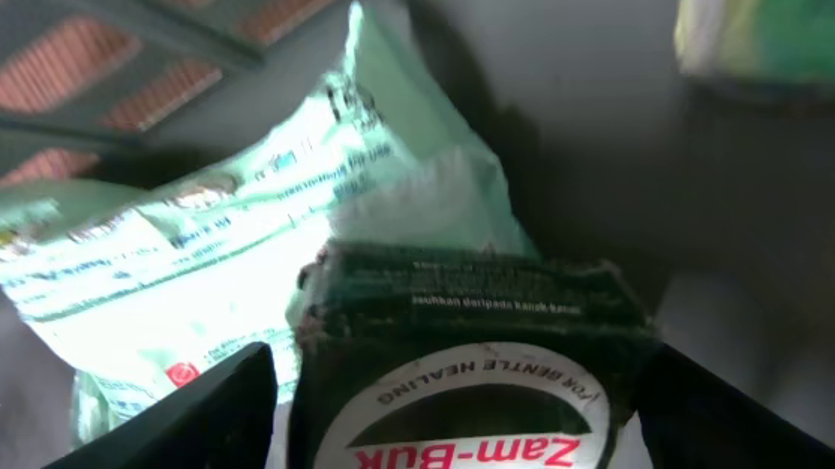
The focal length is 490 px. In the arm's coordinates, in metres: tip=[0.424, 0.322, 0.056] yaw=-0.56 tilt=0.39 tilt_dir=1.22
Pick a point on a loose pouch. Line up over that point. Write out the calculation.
Loose pouch: pixel (149, 258)
Going straight down, the gripper lands at: (447, 372)
Gap right in the picture: about -0.057 m
Gap up in the picture: about 0.022 m
Picture right, in the arm's axes = (cos(yaw), sin(yaw)) = (cos(-0.56), sin(-0.56)) = (0.847, -0.531)
Picture up, in the arm's axes = (-sin(yaw), cos(yaw)) = (0.531, 0.847)
Move = gap right * picture right + gap up * picture up = -0.057 * (0.847, -0.531) + 0.022 * (0.531, 0.847) = (-0.037, 0.049) m
Goal = tip + move = (0.424, 0.322) + (-0.037, 0.049) = (0.387, 0.371) m
Distance to move = sqrt((-0.037)^2 + 0.049^2) = 0.061 m
Lined up to begin with (within 0.02 m)? 0.061 >= 0.02, so no
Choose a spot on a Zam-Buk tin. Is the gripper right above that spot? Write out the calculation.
Zam-Buk tin: pixel (462, 304)
Going straight down, the gripper lands at: (447, 372)
Gap right in the picture: about 0.005 m
Gap up in the picture: about 0.018 m
Picture right, in the arm's axes = (cos(yaw), sin(yaw)) = (cos(-0.56), sin(-0.56)) = (0.847, -0.531)
Picture up, in the arm's axes = (-sin(yaw), cos(yaw)) = (0.531, 0.847)
Move = gap right * picture right + gap up * picture up = 0.005 * (0.847, -0.531) + 0.018 * (0.531, 0.847) = (0.014, 0.013) m
Goal = tip + move = (0.424, 0.322) + (0.014, 0.013) = (0.438, 0.335) m
Distance to move = sqrt(0.014^2 + 0.013^2) = 0.019 m
Lined up (within 0.02 m)? 0.019 < 0.02, so yes
